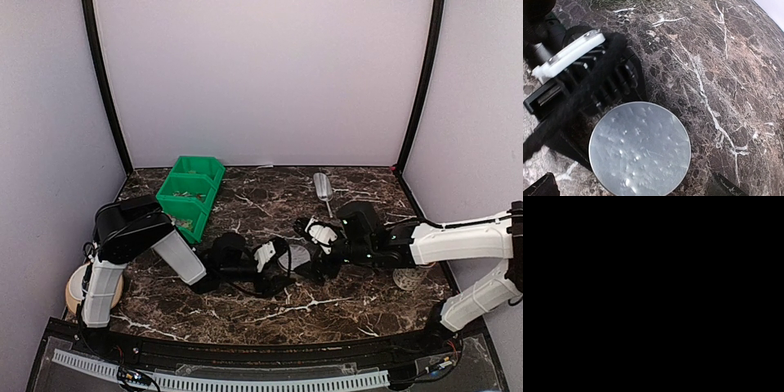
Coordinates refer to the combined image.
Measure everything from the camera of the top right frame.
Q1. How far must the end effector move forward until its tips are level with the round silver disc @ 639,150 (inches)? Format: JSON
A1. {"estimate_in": 1.6}

